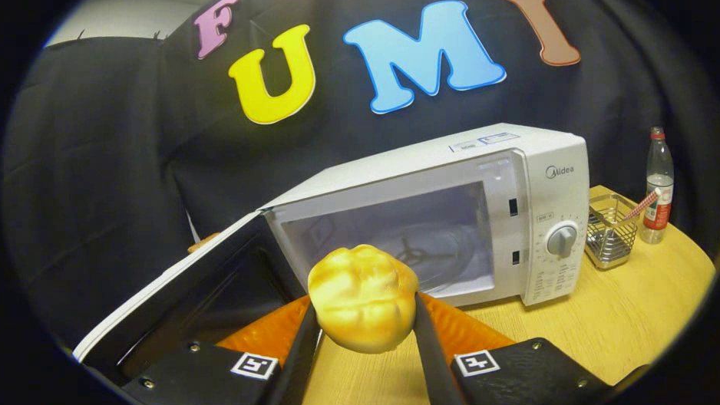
**The round dial at (562, 241) and the point at (294, 350): distance in centimeters?**
26.9

**Say the depth of the pale golden bun at (364, 297). Give it in centimeters.**
12.5

**Give me the range from the camera to the point at (294, 350). Give it in centimeters.**
8.5

**Could you estimate how much farther the point at (283, 173) is from the camera than the round dial at (562, 241) in centimeters?**
51.5

**From where this photo was taken, how far away is the point at (388, 373) in centimeters?**
23.9

